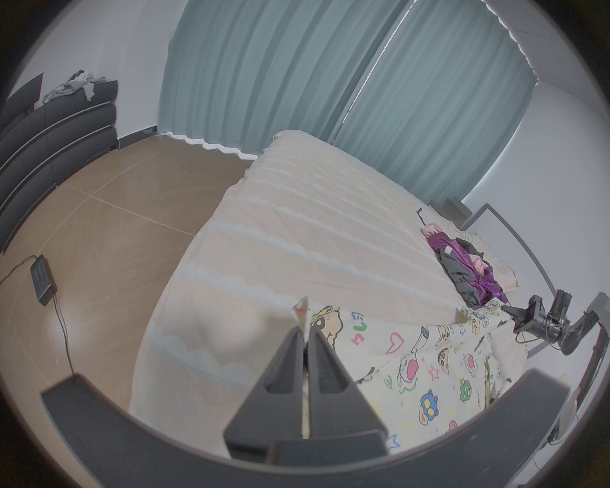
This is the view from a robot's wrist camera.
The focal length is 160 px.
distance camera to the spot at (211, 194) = 0.852 m.
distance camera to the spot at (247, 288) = 0.155 m.
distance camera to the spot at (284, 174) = 0.368 m.
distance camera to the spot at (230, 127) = 1.155 m.
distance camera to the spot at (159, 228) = 0.568 m.
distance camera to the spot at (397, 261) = 0.306 m.
